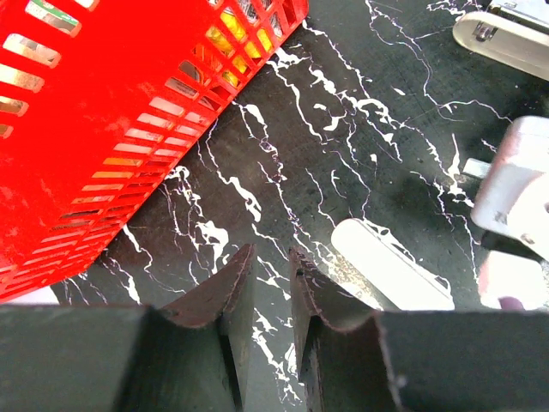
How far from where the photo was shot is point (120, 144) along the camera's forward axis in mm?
257

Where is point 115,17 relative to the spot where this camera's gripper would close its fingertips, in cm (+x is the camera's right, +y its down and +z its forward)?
(-8.1, -11.8, 2.2)

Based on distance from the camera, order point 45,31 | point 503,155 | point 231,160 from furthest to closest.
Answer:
point 231,160
point 45,31
point 503,155

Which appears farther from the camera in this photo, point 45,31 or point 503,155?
point 45,31

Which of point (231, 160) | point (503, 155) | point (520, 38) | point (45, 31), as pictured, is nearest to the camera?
point (503, 155)

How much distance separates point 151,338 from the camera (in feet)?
0.130

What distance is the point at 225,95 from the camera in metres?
0.310

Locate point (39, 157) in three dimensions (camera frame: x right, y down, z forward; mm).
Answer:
(-146, -32, 205)

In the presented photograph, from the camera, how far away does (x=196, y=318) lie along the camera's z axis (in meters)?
0.069

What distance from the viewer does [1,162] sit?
187 mm

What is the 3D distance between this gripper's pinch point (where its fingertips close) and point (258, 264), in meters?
0.186

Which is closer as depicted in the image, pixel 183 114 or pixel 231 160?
pixel 183 114

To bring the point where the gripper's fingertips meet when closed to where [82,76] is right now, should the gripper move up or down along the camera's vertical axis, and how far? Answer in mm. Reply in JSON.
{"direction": "up", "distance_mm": 93}

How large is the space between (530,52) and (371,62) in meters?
0.118

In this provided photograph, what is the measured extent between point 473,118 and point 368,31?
0.117 meters

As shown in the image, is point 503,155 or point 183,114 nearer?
point 503,155

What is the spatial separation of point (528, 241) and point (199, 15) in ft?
0.703

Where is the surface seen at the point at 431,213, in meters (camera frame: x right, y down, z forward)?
(0.131, 0.003, 0.280)

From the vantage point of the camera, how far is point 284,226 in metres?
0.322

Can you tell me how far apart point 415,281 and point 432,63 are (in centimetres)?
18.0

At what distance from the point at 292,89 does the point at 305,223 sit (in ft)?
0.417

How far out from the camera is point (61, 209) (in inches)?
10.28

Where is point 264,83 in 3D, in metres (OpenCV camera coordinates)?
(-0.011, -0.122, 0.325)

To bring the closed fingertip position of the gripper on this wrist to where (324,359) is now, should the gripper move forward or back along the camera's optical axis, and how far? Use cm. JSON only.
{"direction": "back", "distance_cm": 9.0}

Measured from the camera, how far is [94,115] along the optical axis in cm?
21.3

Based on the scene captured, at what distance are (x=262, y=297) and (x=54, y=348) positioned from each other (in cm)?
30.8

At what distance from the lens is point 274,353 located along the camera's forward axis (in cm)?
32.8
